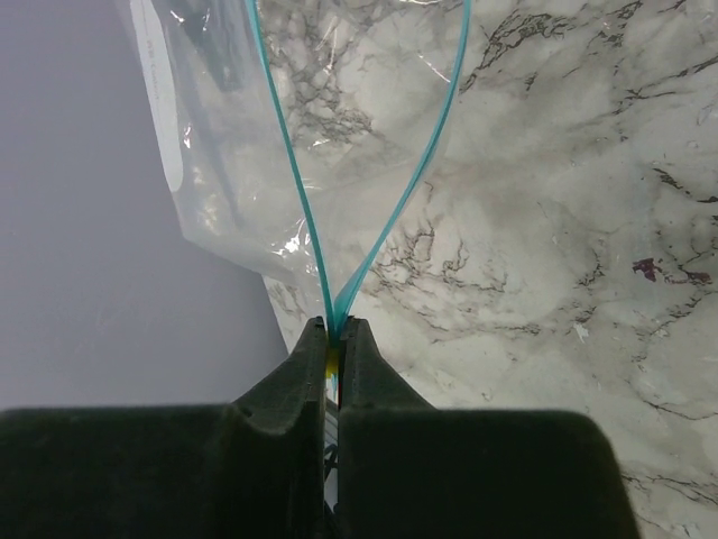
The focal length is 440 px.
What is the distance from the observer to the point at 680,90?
13.5 centimetres

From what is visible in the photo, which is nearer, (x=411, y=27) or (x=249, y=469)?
(x=249, y=469)

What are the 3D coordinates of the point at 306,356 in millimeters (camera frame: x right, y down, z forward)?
(-13, 20, 106)

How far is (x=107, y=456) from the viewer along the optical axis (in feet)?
0.100

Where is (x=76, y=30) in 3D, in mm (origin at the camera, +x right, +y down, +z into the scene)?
(-353, -299, 537)

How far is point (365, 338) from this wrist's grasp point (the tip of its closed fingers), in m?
0.030

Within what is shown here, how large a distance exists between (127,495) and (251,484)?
0.051 ft

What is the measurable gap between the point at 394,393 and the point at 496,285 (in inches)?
6.54

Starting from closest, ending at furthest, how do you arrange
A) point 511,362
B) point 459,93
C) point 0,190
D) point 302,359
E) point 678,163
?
point 302,359 → point 678,163 → point 459,93 → point 511,362 → point 0,190

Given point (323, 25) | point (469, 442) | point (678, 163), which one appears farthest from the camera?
point (323, 25)

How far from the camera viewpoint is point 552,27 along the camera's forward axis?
16.1cm

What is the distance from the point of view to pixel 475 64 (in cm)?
19.5

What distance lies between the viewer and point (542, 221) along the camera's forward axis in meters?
0.196

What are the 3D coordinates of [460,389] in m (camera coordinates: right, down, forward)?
(0.067, 0.080, 0.301)

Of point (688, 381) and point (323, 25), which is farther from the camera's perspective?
point (323, 25)

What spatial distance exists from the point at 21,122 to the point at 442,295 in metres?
0.550

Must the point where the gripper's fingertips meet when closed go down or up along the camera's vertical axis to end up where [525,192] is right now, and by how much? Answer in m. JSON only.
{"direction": "up", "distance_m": 0.056}

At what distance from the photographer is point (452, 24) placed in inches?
7.75

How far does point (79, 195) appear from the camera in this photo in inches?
21.71

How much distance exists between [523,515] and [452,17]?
0.214 metres

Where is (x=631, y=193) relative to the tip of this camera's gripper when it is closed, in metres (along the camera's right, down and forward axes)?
(0.104, -0.048, 0.010)

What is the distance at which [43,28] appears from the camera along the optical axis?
520mm

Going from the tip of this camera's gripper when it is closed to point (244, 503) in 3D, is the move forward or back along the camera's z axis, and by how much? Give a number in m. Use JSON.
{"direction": "back", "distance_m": 0.109}

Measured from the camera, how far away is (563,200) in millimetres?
183

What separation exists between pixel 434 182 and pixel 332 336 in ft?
0.484

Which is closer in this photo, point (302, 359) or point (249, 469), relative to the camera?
point (249, 469)

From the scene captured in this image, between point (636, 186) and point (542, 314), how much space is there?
0.079 metres
